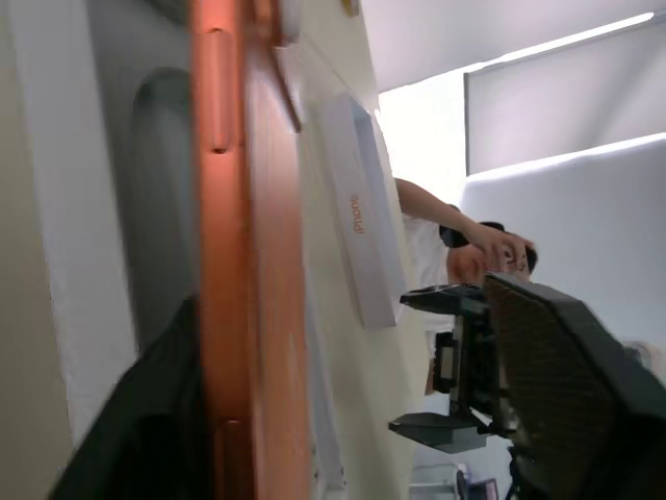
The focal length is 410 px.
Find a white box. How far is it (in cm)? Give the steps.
Position in the image: (350, 146)
Edge pixels: (339, 94), (390, 327)
Size in the image = √((390 − 339)² + (327 − 94)²) = 239 px
Physical size ≈ 18.9 cm
Depth = focal length × physical size ÷ size in the image = 410 × 18.9 ÷ 239 = 32.4 cm
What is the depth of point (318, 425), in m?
0.205
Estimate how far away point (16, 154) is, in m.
0.083
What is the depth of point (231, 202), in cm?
6.2
